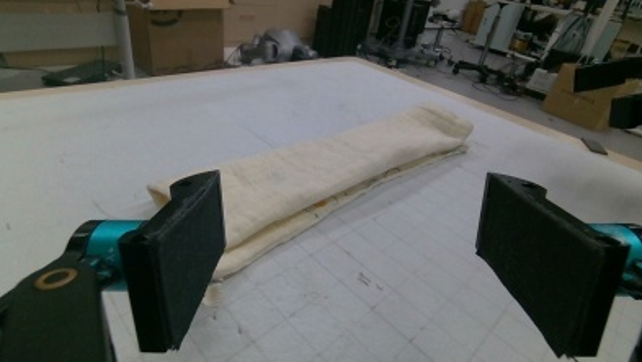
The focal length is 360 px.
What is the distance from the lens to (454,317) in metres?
0.190

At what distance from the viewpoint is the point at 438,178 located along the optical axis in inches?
12.39

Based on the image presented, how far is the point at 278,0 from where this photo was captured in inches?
110.00

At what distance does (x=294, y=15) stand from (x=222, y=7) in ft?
2.952

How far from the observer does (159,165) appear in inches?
10.50

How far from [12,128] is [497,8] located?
4.018m

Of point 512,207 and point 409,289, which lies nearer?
point 512,207

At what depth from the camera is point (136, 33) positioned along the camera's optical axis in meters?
2.064

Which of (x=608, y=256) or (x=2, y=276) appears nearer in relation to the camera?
(x=608, y=256)

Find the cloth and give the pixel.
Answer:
(322, 175)

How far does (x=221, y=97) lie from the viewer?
0.399 meters

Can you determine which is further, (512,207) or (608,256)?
(512,207)

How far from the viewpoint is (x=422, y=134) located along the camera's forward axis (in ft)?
1.133

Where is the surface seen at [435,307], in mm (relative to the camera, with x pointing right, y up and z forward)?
(62, -69, 193)

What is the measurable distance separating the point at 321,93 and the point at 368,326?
13.19 inches

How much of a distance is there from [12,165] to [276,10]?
2.929 meters

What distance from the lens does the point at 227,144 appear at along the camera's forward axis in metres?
0.309

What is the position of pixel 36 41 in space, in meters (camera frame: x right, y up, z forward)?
(-1.182, 0.581, 1.441)
